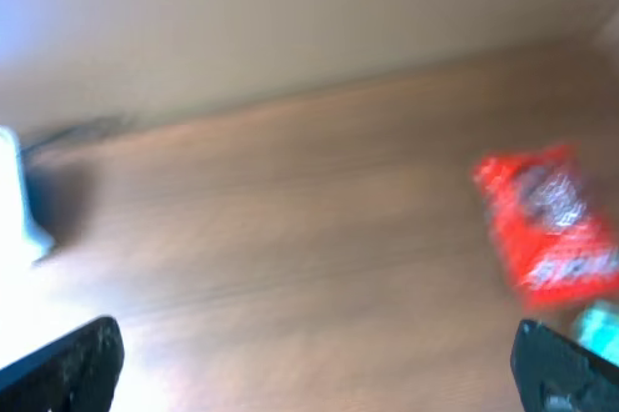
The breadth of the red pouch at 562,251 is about 107 mm.
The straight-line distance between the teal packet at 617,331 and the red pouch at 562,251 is 82 mm.
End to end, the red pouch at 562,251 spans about 158 mm.
